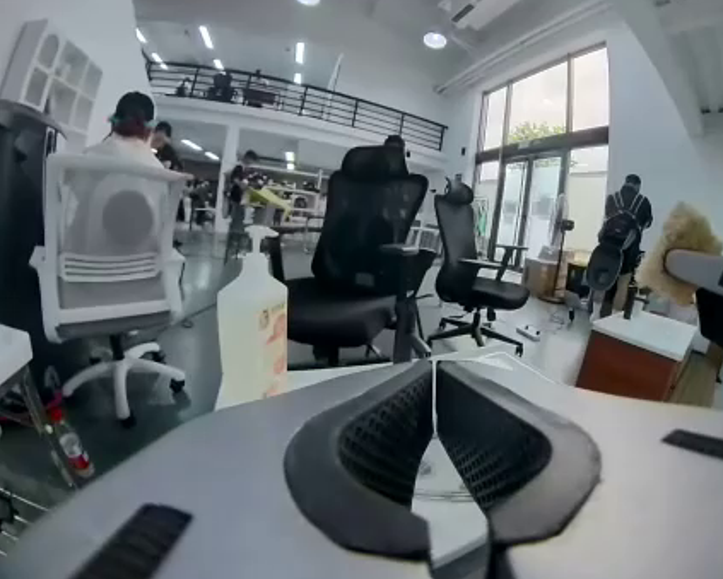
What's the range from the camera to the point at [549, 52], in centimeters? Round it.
256
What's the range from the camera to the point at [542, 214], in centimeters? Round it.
371
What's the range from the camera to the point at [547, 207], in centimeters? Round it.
359
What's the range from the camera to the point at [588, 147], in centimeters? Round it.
263
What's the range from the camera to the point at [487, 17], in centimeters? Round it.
280
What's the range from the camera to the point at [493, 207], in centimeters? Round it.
489
